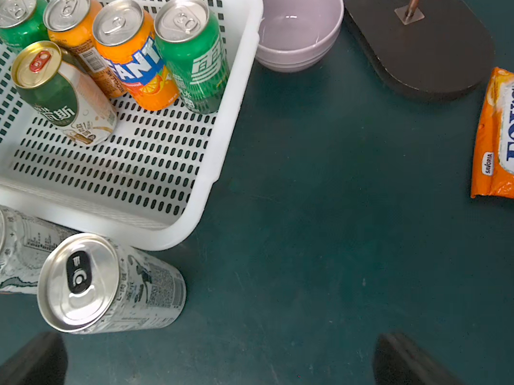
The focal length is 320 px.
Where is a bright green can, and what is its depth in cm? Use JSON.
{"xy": [189, 41], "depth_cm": 30.0}
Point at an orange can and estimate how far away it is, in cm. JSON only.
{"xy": [121, 29], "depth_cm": 32.2}
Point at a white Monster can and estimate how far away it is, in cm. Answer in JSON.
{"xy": [105, 289], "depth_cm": 19.7}
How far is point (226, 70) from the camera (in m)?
0.364
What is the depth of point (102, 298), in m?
0.195
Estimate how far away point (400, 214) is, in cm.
32.4
